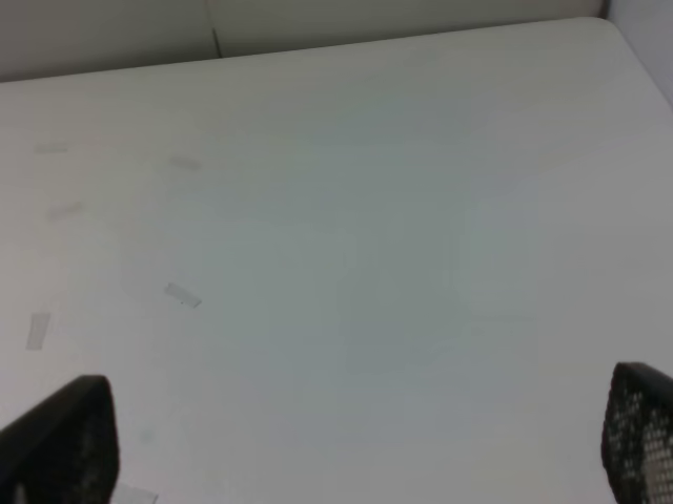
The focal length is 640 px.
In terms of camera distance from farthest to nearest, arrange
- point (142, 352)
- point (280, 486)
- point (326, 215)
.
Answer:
point (326, 215) → point (142, 352) → point (280, 486)

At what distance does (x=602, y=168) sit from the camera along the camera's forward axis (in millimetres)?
591

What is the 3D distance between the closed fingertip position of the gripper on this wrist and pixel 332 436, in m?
0.33

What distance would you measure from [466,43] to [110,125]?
40.4 cm

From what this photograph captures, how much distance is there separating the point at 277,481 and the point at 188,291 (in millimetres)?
179

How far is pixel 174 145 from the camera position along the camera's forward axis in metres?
0.65

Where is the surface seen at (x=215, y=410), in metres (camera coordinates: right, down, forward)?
(-0.088, 0.112, 0.458)

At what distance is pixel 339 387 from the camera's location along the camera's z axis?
46.2 centimetres

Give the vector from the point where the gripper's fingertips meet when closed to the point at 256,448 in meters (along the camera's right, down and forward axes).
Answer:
(-0.059, 0.103, 0.317)

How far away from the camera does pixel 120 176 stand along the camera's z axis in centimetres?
62.5

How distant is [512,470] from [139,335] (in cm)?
29.2

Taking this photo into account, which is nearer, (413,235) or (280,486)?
(280,486)

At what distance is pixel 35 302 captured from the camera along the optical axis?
1.740 feet

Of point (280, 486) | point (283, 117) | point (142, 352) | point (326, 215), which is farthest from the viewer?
point (283, 117)

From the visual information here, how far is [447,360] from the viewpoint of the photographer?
47.1 cm

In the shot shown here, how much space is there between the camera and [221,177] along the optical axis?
0.61 m

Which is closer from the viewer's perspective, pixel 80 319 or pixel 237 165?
pixel 80 319

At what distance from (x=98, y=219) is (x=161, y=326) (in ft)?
0.47

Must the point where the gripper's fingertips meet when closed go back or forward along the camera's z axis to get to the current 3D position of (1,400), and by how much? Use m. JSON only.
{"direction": "back", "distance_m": 0.021}

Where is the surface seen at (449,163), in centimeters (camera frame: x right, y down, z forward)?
(10.5, -8.5, 60.9)

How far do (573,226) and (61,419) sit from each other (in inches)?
19.96

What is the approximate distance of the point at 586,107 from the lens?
648 mm

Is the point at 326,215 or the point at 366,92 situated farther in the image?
the point at 366,92

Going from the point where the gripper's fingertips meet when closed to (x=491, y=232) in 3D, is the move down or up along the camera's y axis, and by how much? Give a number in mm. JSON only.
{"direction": "up", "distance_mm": 47}

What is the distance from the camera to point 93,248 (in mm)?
566

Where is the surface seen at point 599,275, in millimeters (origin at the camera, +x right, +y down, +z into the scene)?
(207, 18, 513)

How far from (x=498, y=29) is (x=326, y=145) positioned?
27.5cm
